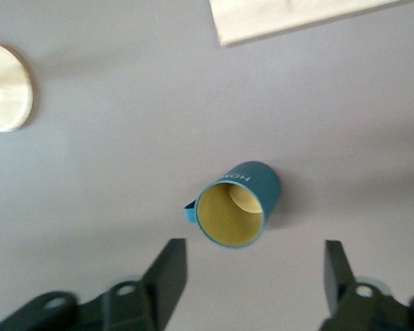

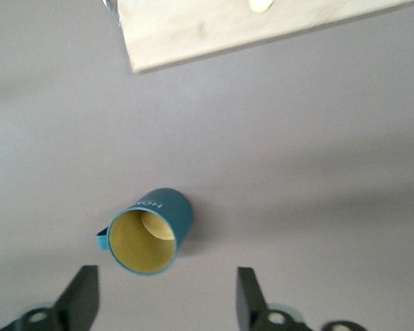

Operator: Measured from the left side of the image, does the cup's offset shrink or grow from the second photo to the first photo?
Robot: Grow.
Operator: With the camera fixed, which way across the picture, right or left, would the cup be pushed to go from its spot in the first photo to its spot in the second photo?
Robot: Left.
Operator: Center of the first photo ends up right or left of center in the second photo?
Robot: Left.
